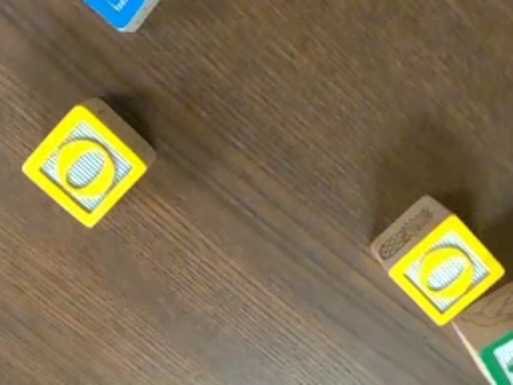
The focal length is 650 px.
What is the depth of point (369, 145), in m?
0.242
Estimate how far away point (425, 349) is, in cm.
26.8
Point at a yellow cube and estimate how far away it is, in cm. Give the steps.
Location: (87, 163)
Edge pixels: (54, 128), (125, 193)
Size in the image = √((125 − 54)² + (193 − 128)²) = 96 px
True size ≈ 3.1 cm
Distance = focal length × true size / size in the image = 650 × 3.1 / 96 = 21.0 cm
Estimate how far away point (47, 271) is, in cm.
25.6
